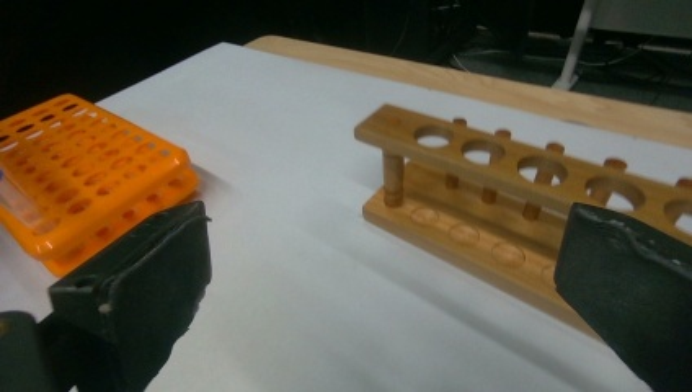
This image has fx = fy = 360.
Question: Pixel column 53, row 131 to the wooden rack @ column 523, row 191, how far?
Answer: Approximately 413 millimeters.

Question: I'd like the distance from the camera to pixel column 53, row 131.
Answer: Approximately 343 millimeters.

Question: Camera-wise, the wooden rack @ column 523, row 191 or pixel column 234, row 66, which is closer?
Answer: The wooden rack @ column 523, row 191.

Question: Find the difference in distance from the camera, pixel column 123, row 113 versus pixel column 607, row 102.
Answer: Approximately 77 millimeters.

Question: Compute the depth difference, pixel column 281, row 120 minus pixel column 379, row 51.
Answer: Approximately -1174 millimeters.

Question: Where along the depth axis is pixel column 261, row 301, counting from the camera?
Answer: Approximately 237 millimeters.

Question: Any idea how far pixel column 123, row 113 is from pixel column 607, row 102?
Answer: Approximately 588 millimeters.

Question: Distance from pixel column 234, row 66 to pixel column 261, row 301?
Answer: Approximately 415 millimeters.

